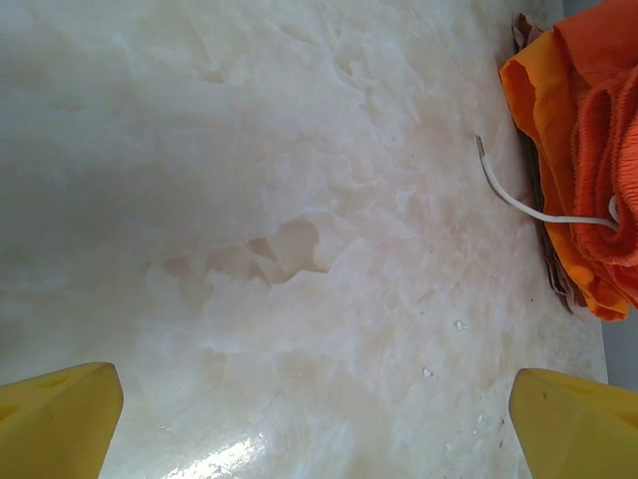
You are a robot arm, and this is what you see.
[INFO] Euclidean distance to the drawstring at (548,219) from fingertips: 34.5 cm
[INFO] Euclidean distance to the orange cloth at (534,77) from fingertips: 37.0 cm
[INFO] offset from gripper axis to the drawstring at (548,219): 21.4 cm right, then 6.5 cm down
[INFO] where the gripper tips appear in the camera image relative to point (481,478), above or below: above
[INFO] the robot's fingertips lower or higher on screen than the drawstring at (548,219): lower
